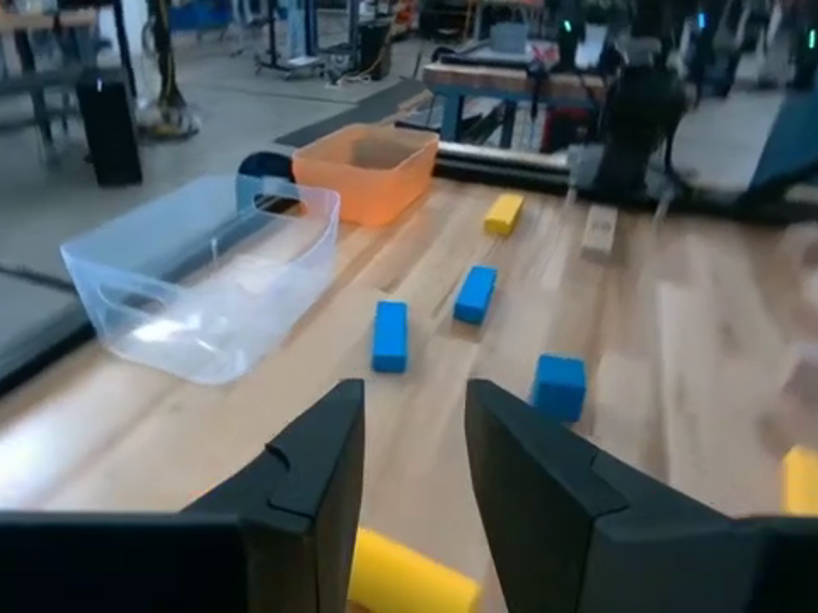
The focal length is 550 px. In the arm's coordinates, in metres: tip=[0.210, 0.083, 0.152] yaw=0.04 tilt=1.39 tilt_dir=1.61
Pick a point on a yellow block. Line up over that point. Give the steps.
Yellow block: pixel (413, 571)
Spot straight below the gripper: below the picture
Error right in the picture: about 0.005 m
Error up in the picture: about 0.065 m
Picture right, in the arm's axes = (cos(yaw), sin(yaw)) = (cos(0.04), sin(0.04)) = (0.999, 0.040)
Picture up, in the arm's axes = (-sin(yaw), cos(yaw)) = (-0.040, 0.999)
Move = error right * picture right + error up * picture up = 0.005 * (0.999, 0.040) + 0.065 * (-0.040, 0.999) = (0.002, 0.065) m
Target = tip + move = (0.210, 0.083) + (0.002, 0.065) = (0.212, 0.148) m
Distance to move = sqrt(0.002^2 + 0.065^2) = 0.065 m
Lined up before moving (within 0.02 m)? 0.065 >= 0.02, so no
